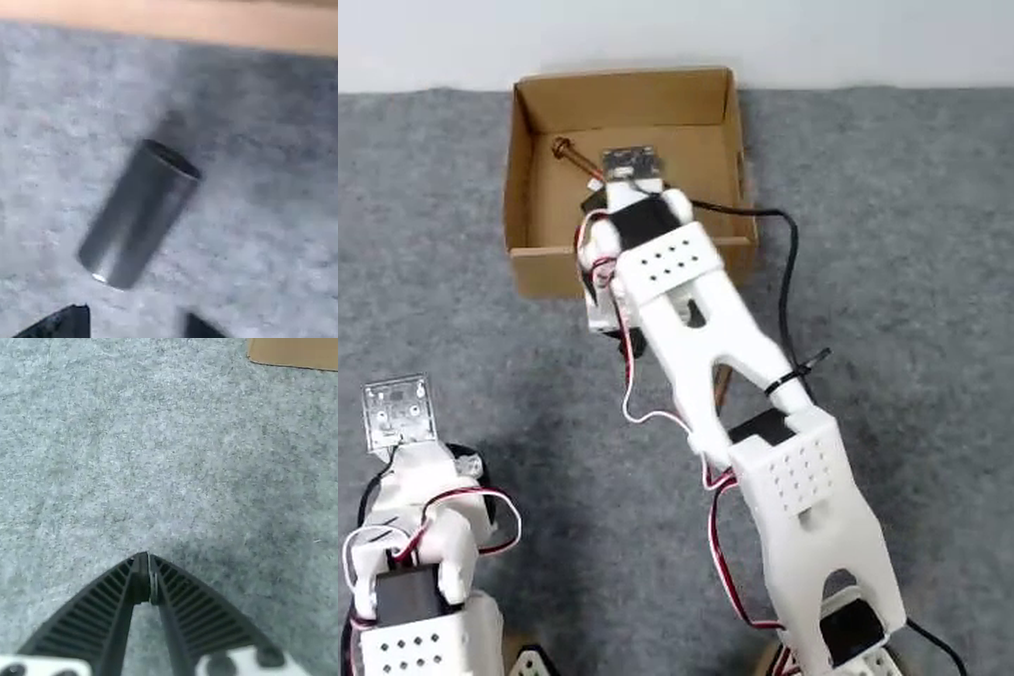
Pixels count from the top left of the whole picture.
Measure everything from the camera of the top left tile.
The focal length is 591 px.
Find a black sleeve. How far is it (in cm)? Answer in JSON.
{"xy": [137, 216], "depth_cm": 14.0}
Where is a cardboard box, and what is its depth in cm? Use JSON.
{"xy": [99, 13], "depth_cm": 7.6}
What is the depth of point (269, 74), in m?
0.143
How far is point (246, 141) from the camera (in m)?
0.148
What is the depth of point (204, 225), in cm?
15.6
